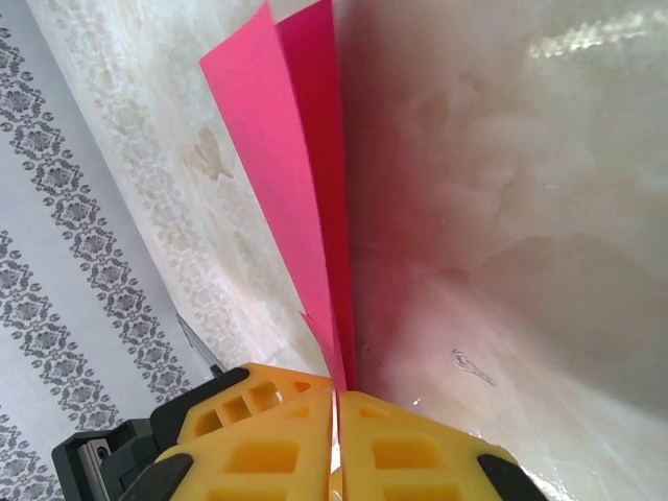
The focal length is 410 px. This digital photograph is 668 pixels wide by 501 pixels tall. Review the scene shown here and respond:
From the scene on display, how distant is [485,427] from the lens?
0.384 feet

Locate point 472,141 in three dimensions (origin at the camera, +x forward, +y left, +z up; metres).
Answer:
(0.079, -0.027, 0.022)

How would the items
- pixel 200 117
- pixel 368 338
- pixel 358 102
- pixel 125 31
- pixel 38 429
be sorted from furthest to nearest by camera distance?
pixel 38 429 > pixel 125 31 > pixel 200 117 > pixel 368 338 > pixel 358 102

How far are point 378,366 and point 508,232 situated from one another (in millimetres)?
91

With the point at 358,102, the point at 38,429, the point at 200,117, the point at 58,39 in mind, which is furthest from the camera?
the point at 38,429

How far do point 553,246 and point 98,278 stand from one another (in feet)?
2.460

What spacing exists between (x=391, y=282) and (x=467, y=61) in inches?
2.63

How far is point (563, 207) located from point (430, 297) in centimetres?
4.8

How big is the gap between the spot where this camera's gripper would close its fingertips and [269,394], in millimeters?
73

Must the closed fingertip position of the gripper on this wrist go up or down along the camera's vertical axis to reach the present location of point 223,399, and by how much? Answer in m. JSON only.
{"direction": "down", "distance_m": 0.020}

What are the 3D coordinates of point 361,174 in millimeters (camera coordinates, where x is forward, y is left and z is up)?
(112, -7, 22)

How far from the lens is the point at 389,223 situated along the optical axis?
11.2cm

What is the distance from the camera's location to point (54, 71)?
59.7 cm

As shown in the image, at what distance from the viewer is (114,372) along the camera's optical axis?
72.4cm

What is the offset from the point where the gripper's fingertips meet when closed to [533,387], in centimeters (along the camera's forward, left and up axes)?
(0.1, -4.6, 0.4)

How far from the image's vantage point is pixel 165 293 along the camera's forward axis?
0.743 meters

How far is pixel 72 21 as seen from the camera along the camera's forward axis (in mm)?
343

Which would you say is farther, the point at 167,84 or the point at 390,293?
the point at 167,84

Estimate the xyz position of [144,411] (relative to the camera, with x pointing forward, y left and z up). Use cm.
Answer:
(76.5, 35.7, -29.5)

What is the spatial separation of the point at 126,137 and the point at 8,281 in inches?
16.40

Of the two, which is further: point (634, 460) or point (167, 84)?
point (167, 84)

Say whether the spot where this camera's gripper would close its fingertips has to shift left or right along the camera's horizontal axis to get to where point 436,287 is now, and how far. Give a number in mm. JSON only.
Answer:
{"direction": "right", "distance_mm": 26}

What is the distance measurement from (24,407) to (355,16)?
81.8cm

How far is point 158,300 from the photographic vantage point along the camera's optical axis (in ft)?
2.427

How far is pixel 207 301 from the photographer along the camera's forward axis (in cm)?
40.9

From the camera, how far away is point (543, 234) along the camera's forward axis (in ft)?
0.248
